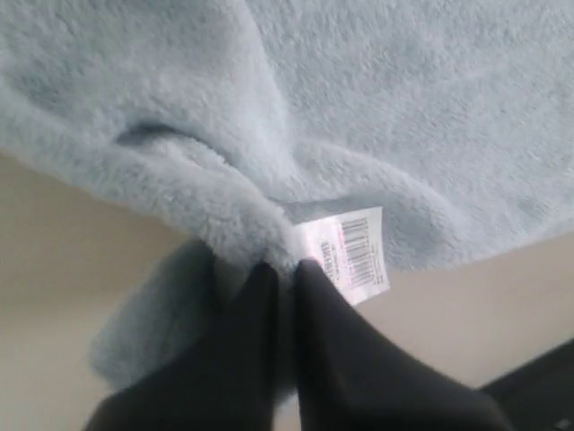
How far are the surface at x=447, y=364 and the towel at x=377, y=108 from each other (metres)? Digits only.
0.217
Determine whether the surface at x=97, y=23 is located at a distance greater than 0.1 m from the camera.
yes
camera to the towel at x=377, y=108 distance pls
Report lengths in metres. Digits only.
0.228
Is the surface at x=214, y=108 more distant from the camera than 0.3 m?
no
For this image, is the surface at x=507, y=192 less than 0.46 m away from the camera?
yes
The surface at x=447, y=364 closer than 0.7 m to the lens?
yes
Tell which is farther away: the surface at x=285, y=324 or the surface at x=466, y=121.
surface at x=466, y=121
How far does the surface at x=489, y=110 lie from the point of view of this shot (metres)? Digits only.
0.269
